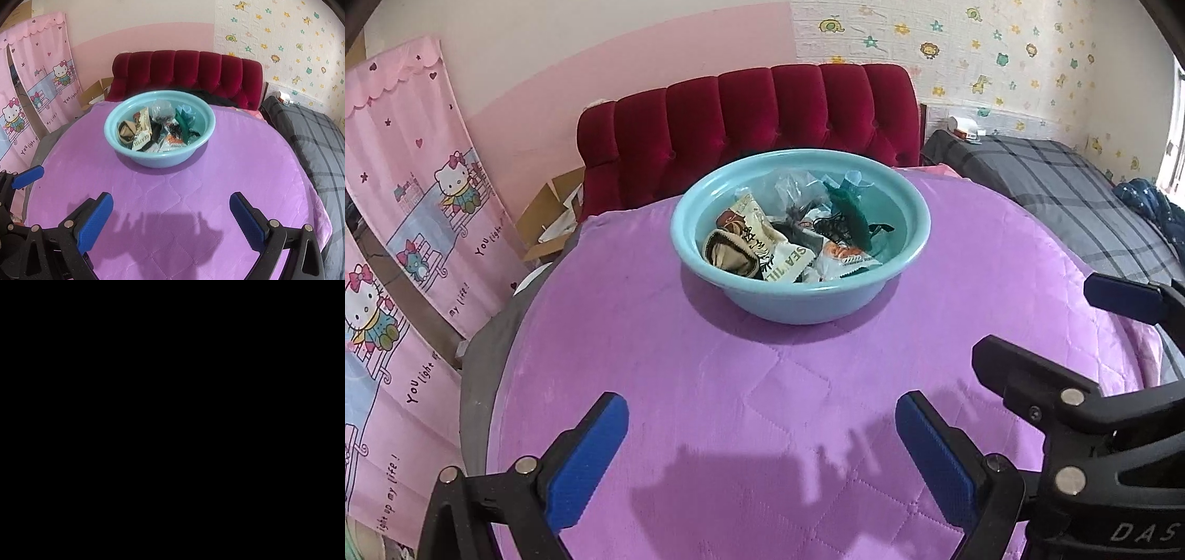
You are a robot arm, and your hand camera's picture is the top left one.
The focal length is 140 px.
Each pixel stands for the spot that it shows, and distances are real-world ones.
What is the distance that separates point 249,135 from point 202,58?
86.8 centimetres

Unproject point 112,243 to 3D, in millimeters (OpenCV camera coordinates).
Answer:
(-118, 198, 202)

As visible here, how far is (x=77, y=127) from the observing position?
0.460 m

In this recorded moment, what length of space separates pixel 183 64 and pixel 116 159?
95.4cm

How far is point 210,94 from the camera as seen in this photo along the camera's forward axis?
3.114 feet

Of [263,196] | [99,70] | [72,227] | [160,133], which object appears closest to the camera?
[72,227]

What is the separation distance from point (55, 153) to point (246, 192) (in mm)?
589

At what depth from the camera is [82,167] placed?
33.3 cm

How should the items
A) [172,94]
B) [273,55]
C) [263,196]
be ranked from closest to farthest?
[263,196] < [172,94] < [273,55]

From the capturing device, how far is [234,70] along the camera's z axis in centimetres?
98.3

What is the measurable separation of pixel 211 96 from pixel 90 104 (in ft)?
3.264

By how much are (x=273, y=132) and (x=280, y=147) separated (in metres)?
0.077

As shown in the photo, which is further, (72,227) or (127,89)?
(127,89)

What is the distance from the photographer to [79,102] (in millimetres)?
1327

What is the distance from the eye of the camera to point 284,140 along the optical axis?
37.8 centimetres

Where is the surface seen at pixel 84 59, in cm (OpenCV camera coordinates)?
(-92.2, -88.2, 111.5)

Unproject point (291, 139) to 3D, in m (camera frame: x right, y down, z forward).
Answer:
(0.851, -0.032, 0.756)

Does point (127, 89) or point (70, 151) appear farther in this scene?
point (127, 89)

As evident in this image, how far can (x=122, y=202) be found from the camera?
0.887 ft

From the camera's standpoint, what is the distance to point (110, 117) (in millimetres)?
343

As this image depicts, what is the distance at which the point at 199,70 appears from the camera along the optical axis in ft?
3.412

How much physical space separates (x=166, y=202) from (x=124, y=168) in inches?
5.42
